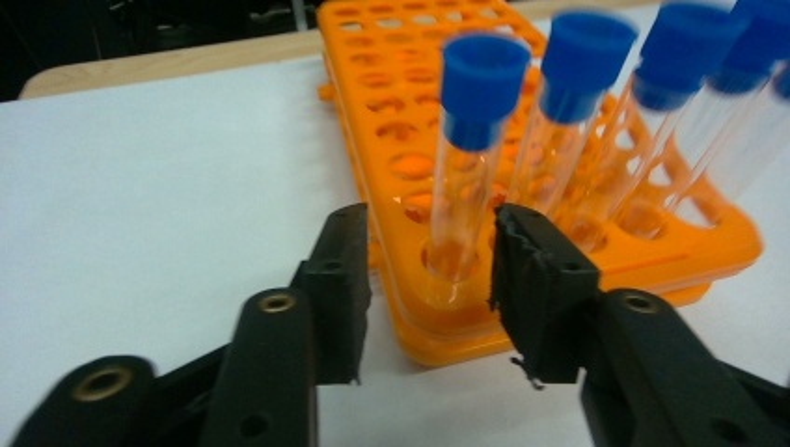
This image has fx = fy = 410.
How much jaw opening does the blue cap require? Answer in a sentence.
=> A grasp on the blue cap requires a jaw opening of about 1.4 centimeters.
How much distance lies between the end tube located at (470, 177) and the orange rack located at (630, 261), point to point? Answer in a sentence.
=> Taking depth into account, the end tube and the orange rack are 7.0 centimeters apart.
How long is the blue cap in actual size? Answer in a sentence.
=> Based on the photo, the length of the blue cap is estimated at 2.1 centimeters.
